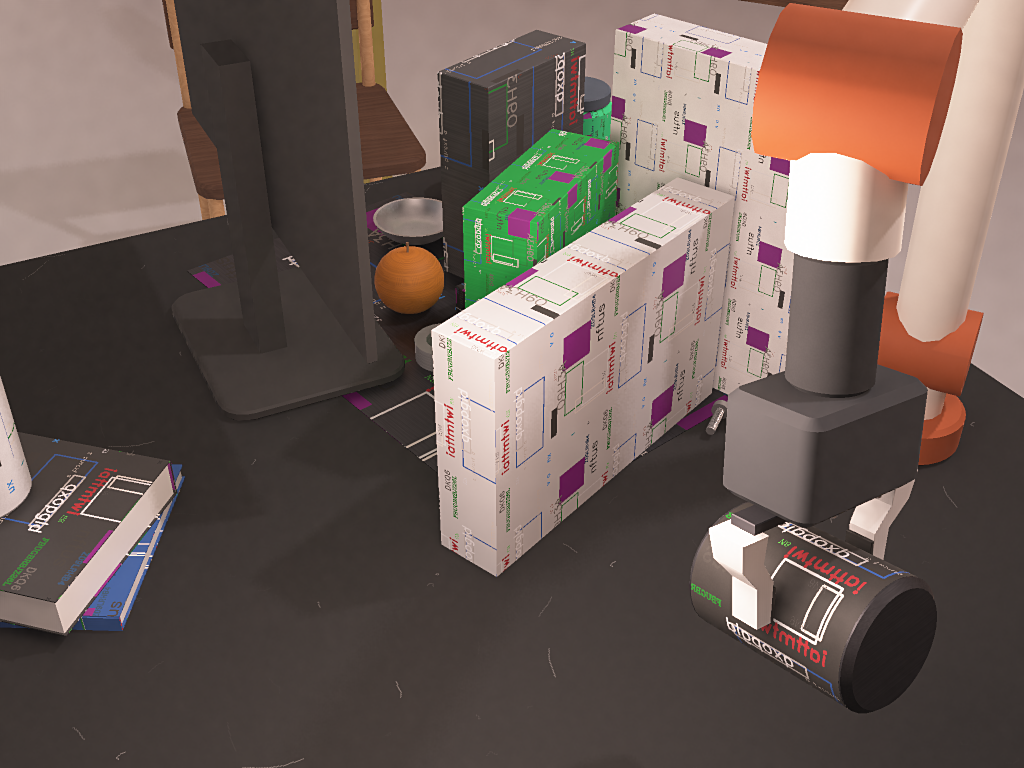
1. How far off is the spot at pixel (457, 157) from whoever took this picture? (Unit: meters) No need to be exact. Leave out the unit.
1.15
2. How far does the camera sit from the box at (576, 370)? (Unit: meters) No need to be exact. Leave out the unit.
0.85
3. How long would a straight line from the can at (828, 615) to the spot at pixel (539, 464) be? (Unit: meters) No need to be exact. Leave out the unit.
0.31
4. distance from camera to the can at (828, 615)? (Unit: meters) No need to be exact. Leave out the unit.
0.58
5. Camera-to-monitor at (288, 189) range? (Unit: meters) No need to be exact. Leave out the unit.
0.95
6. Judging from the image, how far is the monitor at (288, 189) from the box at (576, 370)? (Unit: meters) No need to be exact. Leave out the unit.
0.28
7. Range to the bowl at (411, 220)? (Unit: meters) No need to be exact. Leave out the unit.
1.31
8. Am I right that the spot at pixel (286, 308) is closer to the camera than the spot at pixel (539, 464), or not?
no
